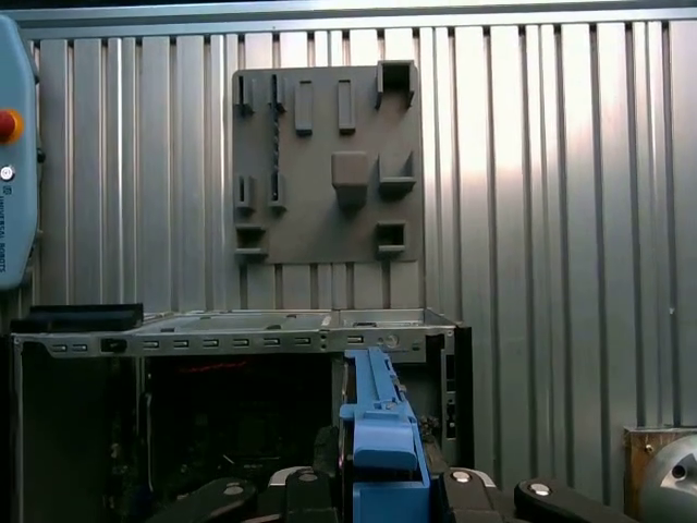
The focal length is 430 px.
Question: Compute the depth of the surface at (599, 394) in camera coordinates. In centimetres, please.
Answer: 47.0 cm

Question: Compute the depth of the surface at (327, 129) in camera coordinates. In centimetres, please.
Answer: 47.2 cm

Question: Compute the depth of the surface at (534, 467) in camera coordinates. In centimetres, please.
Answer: 47.0 cm

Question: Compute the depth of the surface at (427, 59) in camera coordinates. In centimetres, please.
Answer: 48.1 cm

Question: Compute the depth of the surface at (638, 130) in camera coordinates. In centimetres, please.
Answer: 47.4 cm

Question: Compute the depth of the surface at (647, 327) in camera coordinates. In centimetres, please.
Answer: 47.0 cm

